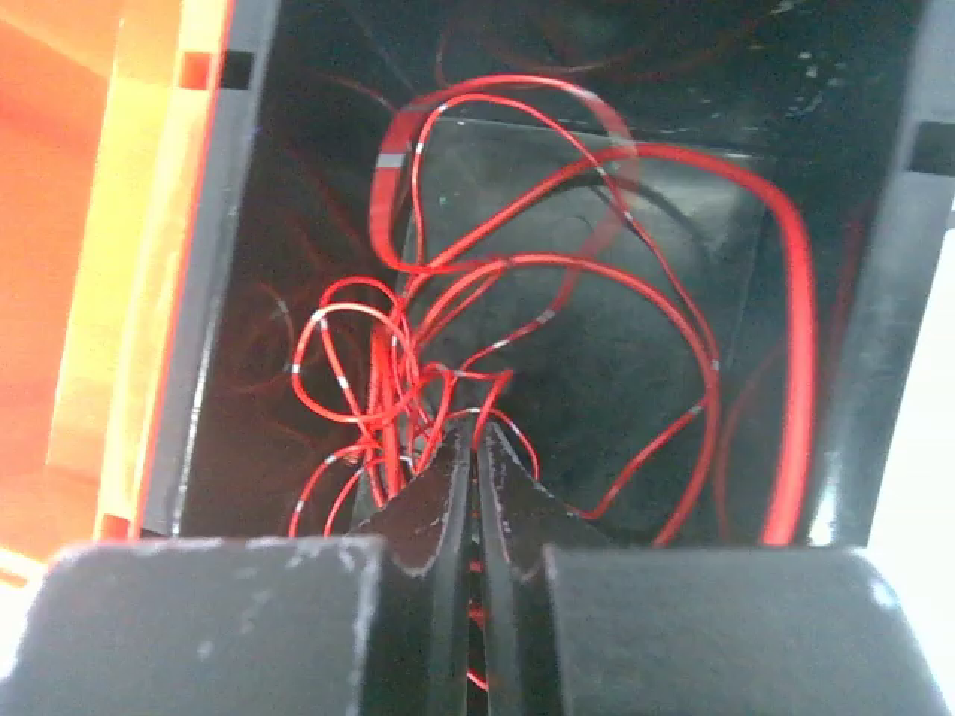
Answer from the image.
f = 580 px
- State whether the black bin @ x=881, y=299 appears left or right of the gripper.
- right
